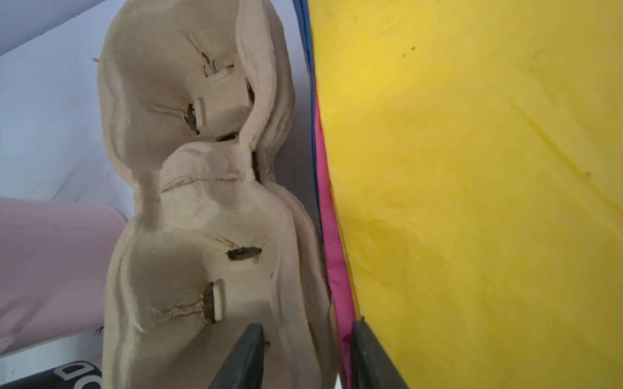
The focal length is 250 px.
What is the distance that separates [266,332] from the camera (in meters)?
0.133

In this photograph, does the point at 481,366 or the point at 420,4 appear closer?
the point at 481,366

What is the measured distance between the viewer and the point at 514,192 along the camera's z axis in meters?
0.093

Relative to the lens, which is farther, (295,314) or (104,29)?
(104,29)

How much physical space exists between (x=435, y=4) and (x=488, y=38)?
0.027 m

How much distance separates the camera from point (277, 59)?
110 mm

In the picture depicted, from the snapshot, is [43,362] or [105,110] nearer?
[105,110]

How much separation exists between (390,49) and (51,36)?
14.06 inches

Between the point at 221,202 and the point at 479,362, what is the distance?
11.1 cm

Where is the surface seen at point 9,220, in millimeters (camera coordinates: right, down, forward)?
(-164, 13, 130)

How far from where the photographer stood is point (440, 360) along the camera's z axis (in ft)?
0.284

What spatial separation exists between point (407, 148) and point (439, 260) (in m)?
0.042

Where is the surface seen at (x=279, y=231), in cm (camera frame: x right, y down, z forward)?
(-1.3, 1.4, 9.7)

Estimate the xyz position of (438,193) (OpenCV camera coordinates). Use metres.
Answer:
(0.049, 0.000, 0.098)

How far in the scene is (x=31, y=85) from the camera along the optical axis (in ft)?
0.826

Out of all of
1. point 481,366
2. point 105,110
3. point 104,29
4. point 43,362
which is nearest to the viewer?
point 481,366

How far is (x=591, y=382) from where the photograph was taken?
0.078 meters

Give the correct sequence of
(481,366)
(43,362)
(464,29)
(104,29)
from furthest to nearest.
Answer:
(104,29) → (43,362) → (464,29) → (481,366)

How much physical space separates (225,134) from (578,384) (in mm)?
180

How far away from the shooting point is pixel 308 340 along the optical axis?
0.279 ft

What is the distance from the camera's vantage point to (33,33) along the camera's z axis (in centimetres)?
28.5

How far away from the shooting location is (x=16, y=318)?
4.84 inches

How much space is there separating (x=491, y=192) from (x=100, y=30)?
0.342m
